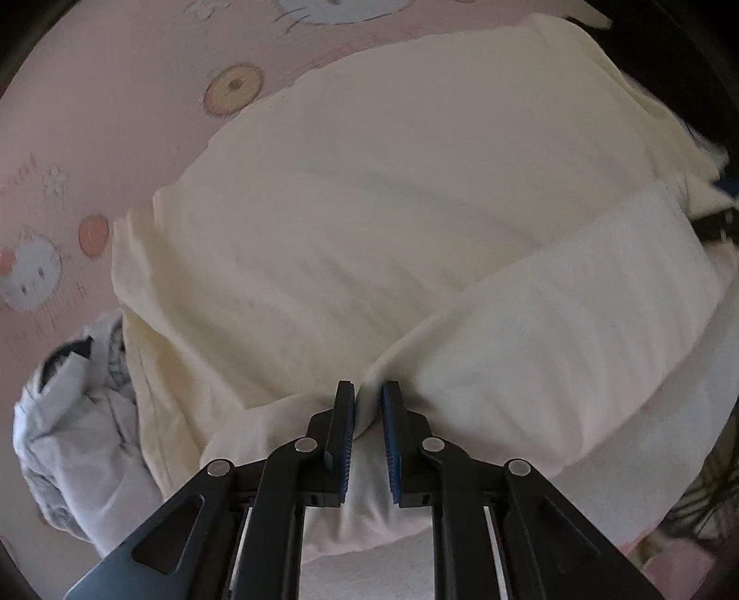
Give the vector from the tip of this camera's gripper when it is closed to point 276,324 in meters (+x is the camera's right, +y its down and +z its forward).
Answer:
(-0.051, -0.027, 0.027)

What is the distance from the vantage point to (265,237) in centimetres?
16.6

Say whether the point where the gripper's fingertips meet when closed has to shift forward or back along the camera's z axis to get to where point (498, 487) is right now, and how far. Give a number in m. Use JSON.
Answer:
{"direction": "back", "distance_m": 0.070}

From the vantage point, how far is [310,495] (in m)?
0.065

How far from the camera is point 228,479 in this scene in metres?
0.060

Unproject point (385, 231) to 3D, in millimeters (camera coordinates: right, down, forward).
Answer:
(10, -43, 149)

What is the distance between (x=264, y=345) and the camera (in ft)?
0.513

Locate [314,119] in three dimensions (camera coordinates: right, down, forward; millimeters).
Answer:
(-37, -138, 169)

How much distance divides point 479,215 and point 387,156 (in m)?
0.065

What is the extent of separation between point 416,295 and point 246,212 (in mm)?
126

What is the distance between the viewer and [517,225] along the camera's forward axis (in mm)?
135

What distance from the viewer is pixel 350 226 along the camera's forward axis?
15.3 centimetres

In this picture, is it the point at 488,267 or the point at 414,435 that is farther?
the point at 488,267

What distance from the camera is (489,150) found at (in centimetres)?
14.2

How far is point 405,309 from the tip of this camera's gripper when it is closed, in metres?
0.043

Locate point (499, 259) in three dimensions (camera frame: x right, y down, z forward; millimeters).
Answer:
(69, -27, 135)

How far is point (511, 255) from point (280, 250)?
0.131 meters

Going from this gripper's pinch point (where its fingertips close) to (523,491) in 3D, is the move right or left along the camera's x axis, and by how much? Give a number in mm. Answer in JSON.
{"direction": "right", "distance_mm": 40}

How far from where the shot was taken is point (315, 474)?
2.78 inches

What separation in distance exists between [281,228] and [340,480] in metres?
0.144

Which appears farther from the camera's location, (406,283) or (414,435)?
(406,283)

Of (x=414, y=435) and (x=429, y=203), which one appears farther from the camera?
(x=429, y=203)

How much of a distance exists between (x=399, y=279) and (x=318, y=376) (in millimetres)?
67

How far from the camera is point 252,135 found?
17.8cm

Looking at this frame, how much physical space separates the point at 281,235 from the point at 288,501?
0.146 meters
